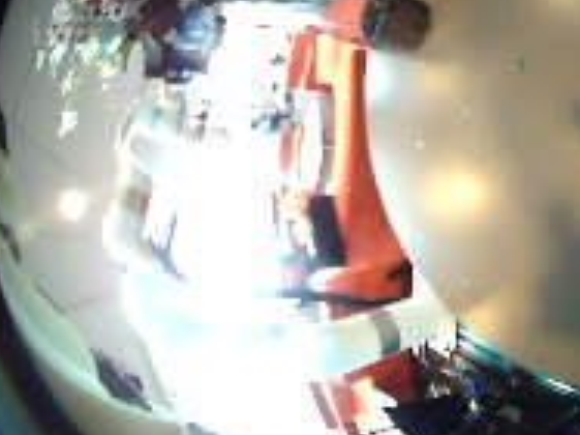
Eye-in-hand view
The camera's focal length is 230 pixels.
Prompt: How far away does the surface at (x=414, y=45) sit from the point where this was shot?
Response: about 284 millimetres

Prompt: How far away does the surface at (x=457, y=302) sit from the point where this was shot?
Response: about 291 millimetres

Prompt: How far away does the surface at (x=398, y=23) sit from the point where this was shot?
Response: about 252 millimetres

Prompt: How far away does the surface at (x=296, y=69) sit from the point where this was shot?
Response: about 2986 millimetres

Prompt: How far away does the surface at (x=417, y=38) sit from the point where this was shot?
Response: about 271 millimetres

Prompt: How far away does the surface at (x=472, y=128) sit from the point where this was shot?
Response: about 214 millimetres

Prompt: So how far is the surface at (x=472, y=128) from the surface at (x=398, y=23)?
Response: about 215 millimetres

